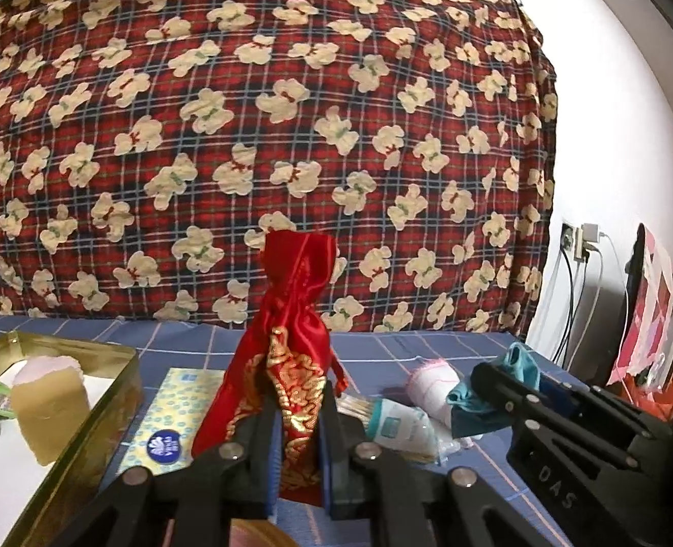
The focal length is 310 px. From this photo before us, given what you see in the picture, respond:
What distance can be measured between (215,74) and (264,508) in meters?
0.494

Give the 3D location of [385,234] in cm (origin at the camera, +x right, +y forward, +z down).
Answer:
(8.4, 52.4, -6.7)

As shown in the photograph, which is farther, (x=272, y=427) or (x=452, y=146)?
(x=452, y=146)

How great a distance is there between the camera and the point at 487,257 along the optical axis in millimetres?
594

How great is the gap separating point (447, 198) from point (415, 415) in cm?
42.6

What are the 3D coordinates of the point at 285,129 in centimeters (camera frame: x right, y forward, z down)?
(-6.9, 42.0, -21.3)

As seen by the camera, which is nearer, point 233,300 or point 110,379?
point 110,379

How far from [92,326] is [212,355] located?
21.7 centimetres

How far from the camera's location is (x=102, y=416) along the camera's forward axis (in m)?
0.157

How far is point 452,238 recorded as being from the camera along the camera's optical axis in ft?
1.813

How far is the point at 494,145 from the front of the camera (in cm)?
52.7

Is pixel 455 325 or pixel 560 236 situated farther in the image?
pixel 560 236

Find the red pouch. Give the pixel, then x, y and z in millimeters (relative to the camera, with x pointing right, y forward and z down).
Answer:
[292,350], at (-15, 107, 27)

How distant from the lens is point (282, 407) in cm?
9.3

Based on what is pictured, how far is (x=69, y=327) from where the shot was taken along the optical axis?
345mm

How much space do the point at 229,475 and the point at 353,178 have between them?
0.460 metres

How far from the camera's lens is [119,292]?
39.6 centimetres

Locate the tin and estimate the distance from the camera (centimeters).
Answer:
(70,452), 10.7 centimeters

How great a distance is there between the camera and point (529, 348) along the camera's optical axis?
56.1 cm
